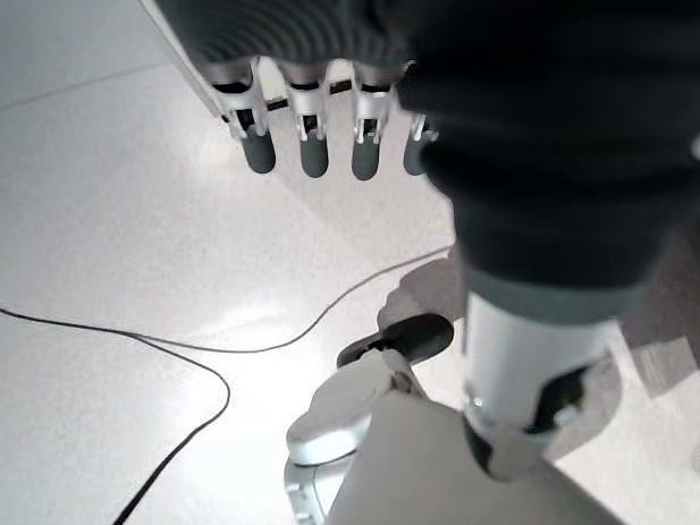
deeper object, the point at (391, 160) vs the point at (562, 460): The point at (391, 160).
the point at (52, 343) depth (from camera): 617 millimeters.
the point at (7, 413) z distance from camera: 595 millimeters.
